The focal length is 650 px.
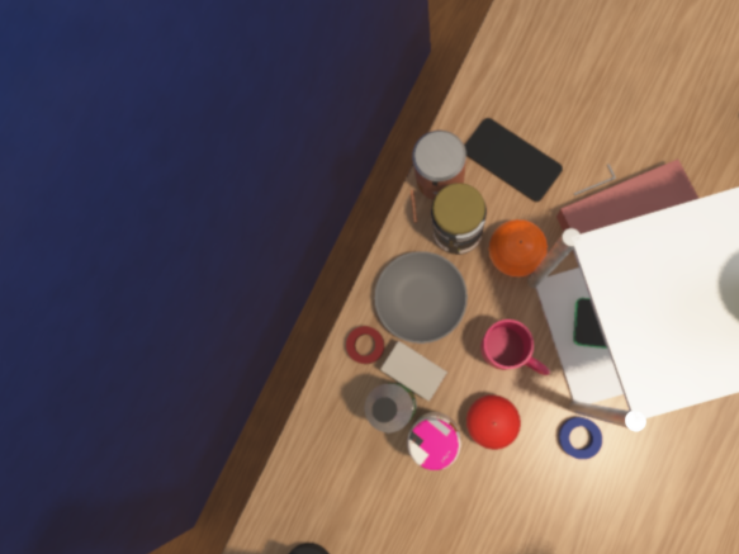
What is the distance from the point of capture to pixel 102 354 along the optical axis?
98.9 centimetres

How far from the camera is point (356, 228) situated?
197.5 cm

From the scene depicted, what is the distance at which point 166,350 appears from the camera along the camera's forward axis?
1.196 meters

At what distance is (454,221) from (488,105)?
265 millimetres

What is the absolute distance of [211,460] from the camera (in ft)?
5.784

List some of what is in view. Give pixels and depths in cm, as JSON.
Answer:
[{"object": "block", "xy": [630, 199], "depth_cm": 91.5}, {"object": "bowl", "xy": [421, 297], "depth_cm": 97.2}, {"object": "bottle", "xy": [391, 407], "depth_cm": 78.5}, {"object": "jar", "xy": [434, 441], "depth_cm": 81.8}]

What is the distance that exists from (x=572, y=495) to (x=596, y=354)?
0.200 m

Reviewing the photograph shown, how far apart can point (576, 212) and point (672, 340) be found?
333 millimetres

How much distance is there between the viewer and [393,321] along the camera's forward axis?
0.960m

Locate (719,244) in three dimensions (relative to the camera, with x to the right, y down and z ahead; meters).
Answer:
(0.346, -0.033, 0.635)

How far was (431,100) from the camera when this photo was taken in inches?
79.05

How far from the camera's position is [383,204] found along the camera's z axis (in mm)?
1976

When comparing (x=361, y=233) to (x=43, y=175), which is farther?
(x=361, y=233)

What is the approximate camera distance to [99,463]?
1.144 meters

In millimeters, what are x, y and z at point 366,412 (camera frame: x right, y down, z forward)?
(-3, 174, 833)

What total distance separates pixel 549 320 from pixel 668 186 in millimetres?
251
